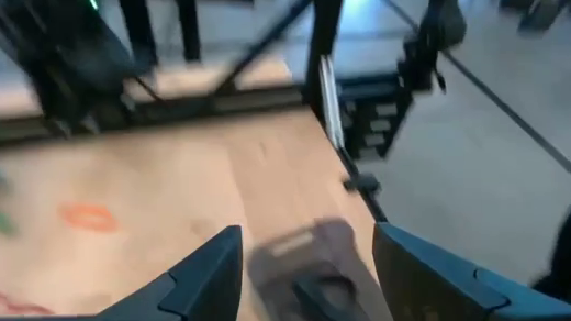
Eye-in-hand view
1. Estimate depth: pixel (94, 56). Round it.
0.3 m
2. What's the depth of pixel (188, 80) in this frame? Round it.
0.7 m
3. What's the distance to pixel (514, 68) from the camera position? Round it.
2.6 m
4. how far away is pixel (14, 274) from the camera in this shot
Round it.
0.4 m
